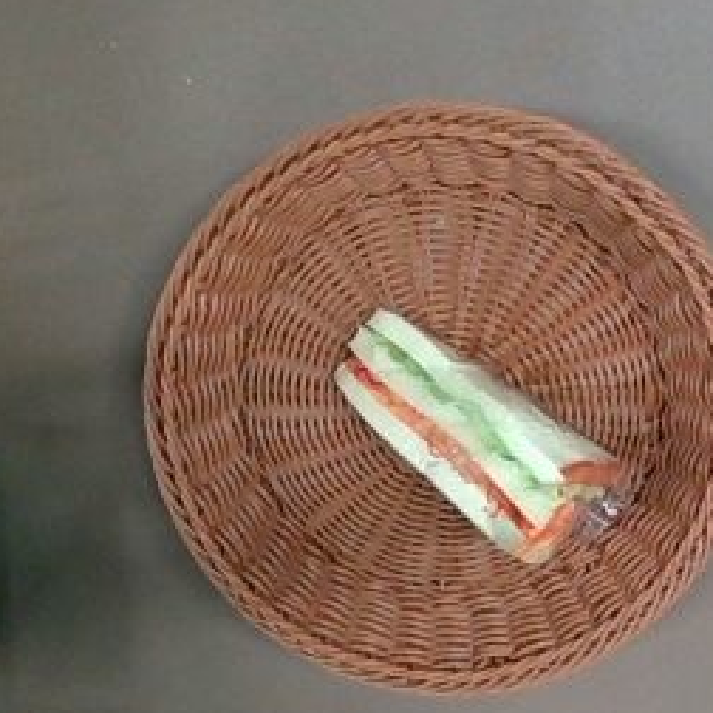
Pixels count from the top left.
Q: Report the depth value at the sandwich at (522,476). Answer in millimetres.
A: 478 millimetres.
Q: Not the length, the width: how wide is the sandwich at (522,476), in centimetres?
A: Approximately 5.6 centimetres.
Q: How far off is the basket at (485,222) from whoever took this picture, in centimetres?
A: I'd say 54.0 centimetres.
